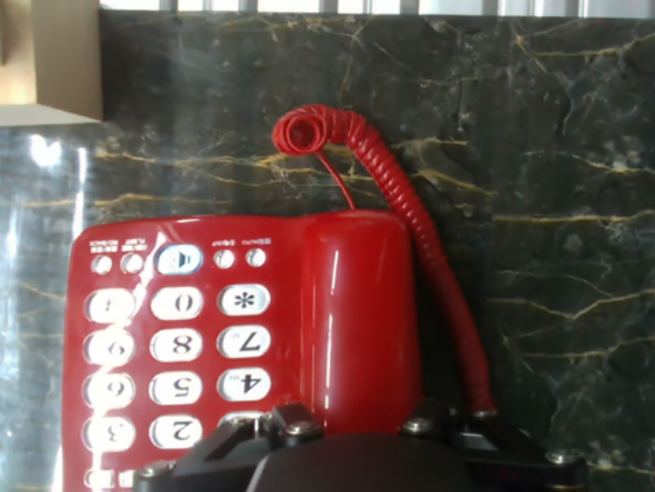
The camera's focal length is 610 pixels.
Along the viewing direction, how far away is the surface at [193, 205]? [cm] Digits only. 31.6
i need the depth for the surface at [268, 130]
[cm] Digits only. 31.0
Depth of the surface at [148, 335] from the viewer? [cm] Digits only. 28.4
